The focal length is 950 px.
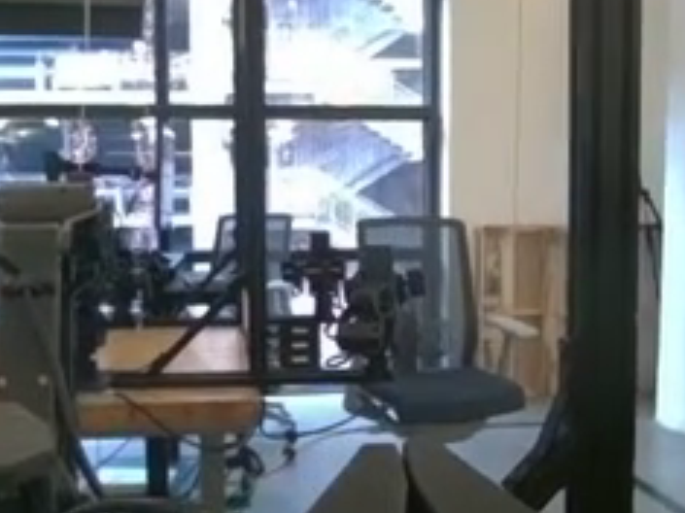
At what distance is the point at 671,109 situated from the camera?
4.454m

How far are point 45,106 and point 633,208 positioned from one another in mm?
4236

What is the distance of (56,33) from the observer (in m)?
4.467

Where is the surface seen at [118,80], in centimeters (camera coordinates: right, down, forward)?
(-106.8, -83.4, 450.4)

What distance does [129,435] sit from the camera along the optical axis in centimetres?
181.7

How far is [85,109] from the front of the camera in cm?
448.6

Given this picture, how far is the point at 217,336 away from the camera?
97.14 inches

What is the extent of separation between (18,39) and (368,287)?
3.118 m

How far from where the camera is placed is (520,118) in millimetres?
4711

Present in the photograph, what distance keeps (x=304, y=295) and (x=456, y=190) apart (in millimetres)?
2236

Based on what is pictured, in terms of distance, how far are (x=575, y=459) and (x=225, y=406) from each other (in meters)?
1.307

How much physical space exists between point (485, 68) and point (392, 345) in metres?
2.947

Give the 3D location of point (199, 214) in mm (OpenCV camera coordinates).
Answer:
(-686, -199, 4536)

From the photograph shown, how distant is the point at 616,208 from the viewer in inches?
23.66

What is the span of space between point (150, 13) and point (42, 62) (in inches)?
22.05

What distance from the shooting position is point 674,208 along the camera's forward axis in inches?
175.31

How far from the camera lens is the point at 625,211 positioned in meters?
0.602

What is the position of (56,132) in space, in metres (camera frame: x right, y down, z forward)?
(-1.355, -0.584, 4.473)
